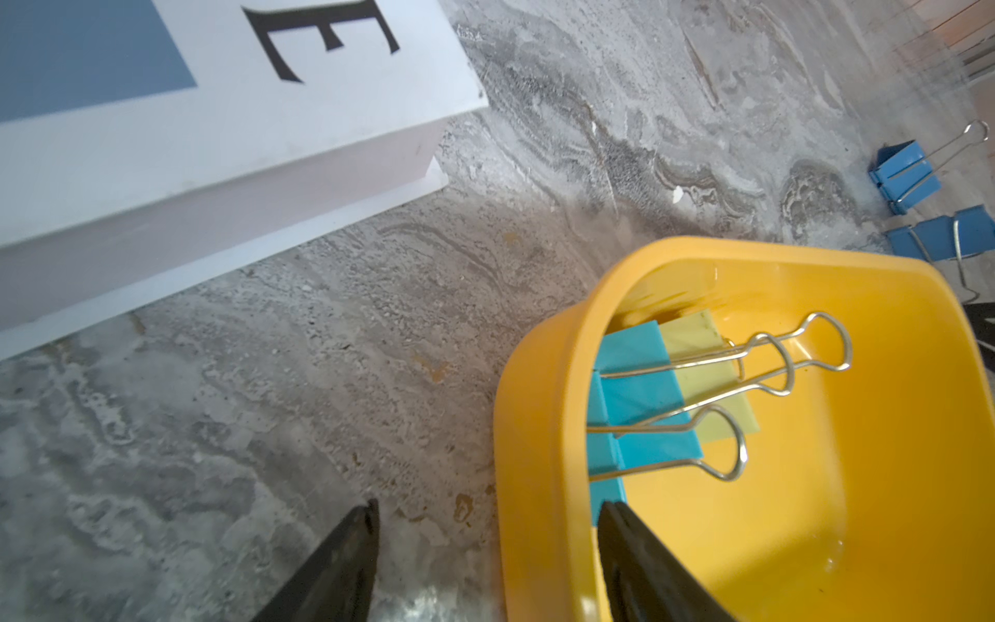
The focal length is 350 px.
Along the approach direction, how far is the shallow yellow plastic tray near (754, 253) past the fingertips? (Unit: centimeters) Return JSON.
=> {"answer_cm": 3.3}
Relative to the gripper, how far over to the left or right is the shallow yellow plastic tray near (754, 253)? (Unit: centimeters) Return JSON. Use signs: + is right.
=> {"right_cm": 7.4}
